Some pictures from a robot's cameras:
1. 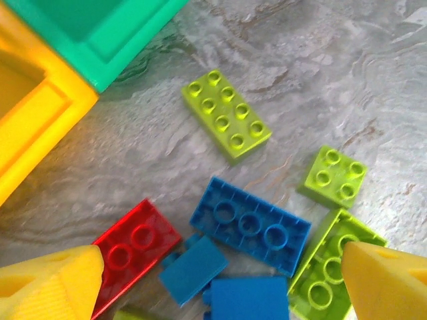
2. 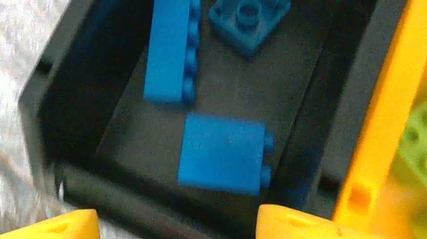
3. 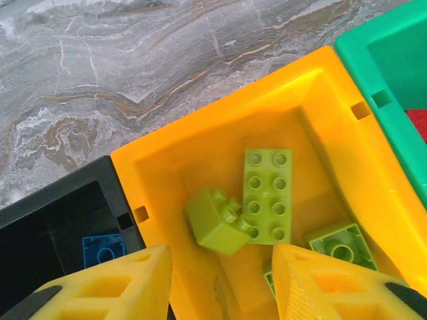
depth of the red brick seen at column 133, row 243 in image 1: 6 inches.
